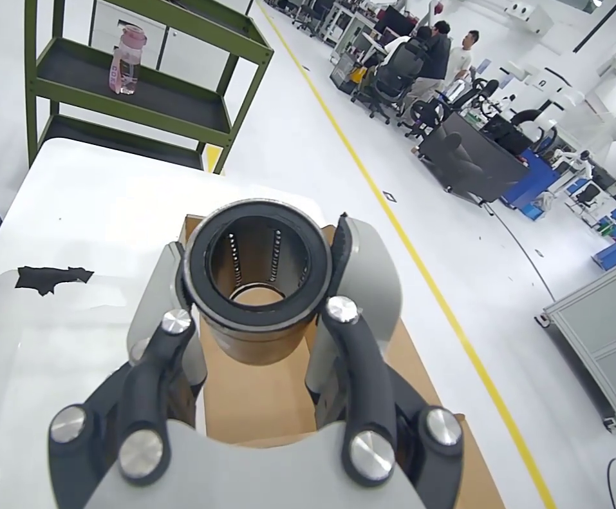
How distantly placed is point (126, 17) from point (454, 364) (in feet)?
8.009

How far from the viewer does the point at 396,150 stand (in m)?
3.463

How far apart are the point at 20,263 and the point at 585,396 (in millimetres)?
3079

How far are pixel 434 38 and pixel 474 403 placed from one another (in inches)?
148.51

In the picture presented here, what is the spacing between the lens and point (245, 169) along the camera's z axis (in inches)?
70.10

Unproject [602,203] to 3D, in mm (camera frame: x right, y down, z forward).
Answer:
(5064, -863, 5504)

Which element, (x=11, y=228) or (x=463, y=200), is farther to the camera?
(x=463, y=200)

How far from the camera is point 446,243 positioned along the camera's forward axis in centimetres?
255.5

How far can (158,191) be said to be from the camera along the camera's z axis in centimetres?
54.1

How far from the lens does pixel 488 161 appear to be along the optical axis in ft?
10.646

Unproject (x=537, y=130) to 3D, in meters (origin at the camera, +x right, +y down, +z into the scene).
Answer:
(2.329, -1.256, 3.219)

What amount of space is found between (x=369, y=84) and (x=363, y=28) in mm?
866

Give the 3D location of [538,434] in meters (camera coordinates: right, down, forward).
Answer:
(1.204, 0.941, 1.686)

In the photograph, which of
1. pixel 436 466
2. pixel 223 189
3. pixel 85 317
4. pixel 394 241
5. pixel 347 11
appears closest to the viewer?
pixel 436 466

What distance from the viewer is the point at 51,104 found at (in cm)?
102.8

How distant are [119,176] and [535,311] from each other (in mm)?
3085

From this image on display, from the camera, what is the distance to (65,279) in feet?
0.938

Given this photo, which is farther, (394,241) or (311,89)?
(311,89)

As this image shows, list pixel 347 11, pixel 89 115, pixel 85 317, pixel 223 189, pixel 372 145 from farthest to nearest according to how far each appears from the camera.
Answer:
pixel 347 11
pixel 372 145
pixel 89 115
pixel 223 189
pixel 85 317

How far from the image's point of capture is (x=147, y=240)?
468 millimetres

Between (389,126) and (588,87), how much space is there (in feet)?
8.764

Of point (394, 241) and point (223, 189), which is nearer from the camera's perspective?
point (223, 189)

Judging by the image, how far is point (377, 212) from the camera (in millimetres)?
2276
